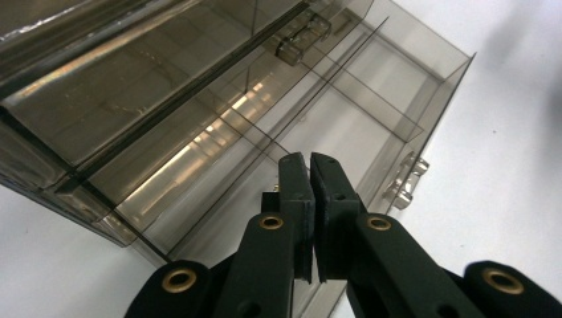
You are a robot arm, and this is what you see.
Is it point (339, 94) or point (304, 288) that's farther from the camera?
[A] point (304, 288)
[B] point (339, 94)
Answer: [B] point (339, 94)
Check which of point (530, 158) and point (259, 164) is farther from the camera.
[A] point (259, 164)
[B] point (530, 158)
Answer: [B] point (530, 158)
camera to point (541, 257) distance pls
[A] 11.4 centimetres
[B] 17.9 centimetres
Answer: [B] 17.9 centimetres
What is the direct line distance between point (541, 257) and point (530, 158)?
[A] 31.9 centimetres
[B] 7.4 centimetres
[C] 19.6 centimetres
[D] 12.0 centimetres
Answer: [B] 7.4 centimetres
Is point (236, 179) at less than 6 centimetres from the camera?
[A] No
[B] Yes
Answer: [A] No
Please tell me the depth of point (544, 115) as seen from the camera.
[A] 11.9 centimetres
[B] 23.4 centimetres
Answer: [B] 23.4 centimetres
